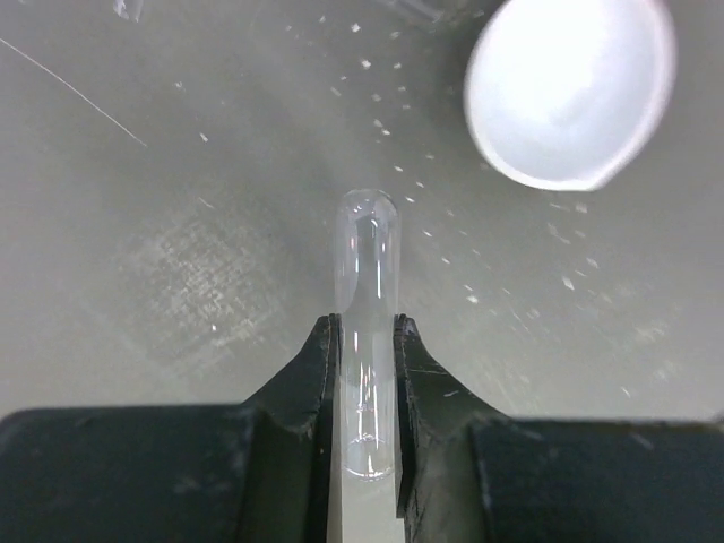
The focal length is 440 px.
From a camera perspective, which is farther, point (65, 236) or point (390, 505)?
point (390, 505)

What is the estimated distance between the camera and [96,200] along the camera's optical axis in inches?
6.55

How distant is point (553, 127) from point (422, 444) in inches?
4.99

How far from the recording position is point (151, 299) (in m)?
0.182

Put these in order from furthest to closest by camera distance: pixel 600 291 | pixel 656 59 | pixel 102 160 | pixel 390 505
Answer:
pixel 390 505
pixel 600 291
pixel 102 160
pixel 656 59

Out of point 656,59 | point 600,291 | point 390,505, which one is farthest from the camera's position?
point 390,505

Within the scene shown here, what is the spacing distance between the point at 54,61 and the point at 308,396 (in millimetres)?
150

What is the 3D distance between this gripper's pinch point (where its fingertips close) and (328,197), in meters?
0.055

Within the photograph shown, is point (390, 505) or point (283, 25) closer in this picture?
point (283, 25)

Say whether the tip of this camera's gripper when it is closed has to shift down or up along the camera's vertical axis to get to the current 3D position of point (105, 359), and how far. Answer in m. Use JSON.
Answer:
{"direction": "down", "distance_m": 0.019}

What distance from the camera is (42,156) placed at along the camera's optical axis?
0.160 m

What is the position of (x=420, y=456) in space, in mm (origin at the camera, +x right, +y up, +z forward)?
(8, -28, 66)

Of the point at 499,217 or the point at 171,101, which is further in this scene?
the point at 499,217

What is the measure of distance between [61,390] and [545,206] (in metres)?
0.224

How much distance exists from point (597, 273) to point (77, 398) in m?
0.237

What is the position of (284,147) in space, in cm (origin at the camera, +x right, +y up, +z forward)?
(-3.1, 4.6, 16.3)

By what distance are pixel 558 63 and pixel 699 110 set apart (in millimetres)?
68

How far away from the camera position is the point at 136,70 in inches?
5.95

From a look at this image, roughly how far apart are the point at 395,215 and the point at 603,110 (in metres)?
0.080

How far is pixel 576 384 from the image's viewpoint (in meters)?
0.208

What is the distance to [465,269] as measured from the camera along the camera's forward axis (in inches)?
7.25

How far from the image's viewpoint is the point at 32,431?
33mm

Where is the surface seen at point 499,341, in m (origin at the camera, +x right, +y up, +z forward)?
(0.059, -0.031, 0.197)

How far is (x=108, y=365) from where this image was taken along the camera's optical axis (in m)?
0.193

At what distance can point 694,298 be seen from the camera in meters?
0.194

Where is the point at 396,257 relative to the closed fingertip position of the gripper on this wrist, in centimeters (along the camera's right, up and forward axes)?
(1.0, 2.5, 2.7)

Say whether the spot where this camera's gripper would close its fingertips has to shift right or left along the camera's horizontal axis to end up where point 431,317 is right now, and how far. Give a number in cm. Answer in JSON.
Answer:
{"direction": "right", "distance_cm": 2.7}
